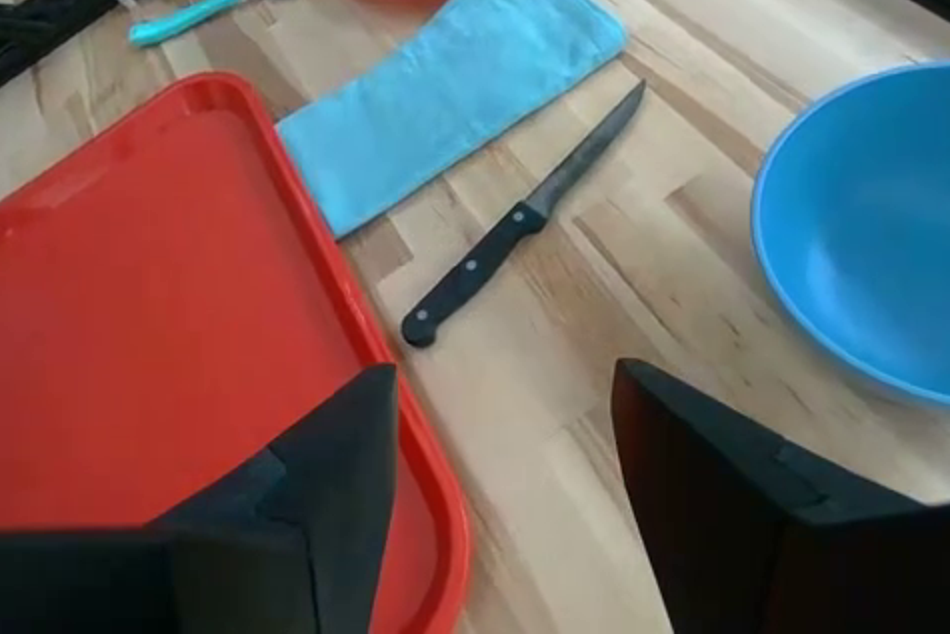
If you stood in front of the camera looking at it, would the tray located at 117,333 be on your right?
yes
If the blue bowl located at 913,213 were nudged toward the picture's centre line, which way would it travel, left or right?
left
